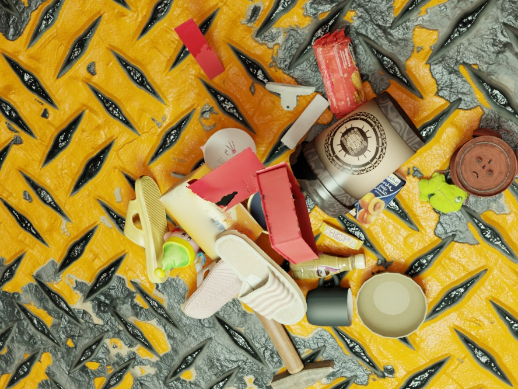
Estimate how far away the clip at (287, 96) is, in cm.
113.9
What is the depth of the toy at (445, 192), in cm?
111.1
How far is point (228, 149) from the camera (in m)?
1.151
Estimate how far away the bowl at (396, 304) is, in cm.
117.8
